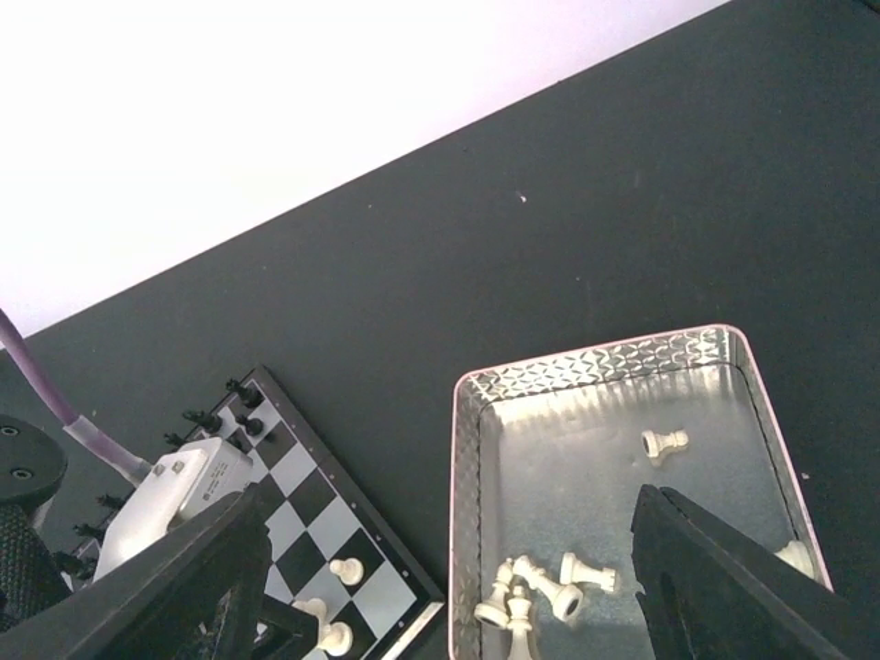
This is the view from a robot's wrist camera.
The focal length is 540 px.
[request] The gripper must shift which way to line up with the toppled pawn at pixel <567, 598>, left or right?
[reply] Right!
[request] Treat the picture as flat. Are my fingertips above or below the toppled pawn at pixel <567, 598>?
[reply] In the picture, the fingertips are above the toppled pawn at pixel <567, 598>.
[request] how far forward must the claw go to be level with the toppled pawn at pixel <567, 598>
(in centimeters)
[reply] Still 12.0 centimeters.
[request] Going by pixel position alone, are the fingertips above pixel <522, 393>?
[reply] No.
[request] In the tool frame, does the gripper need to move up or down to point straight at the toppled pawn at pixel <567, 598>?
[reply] You'd move down.
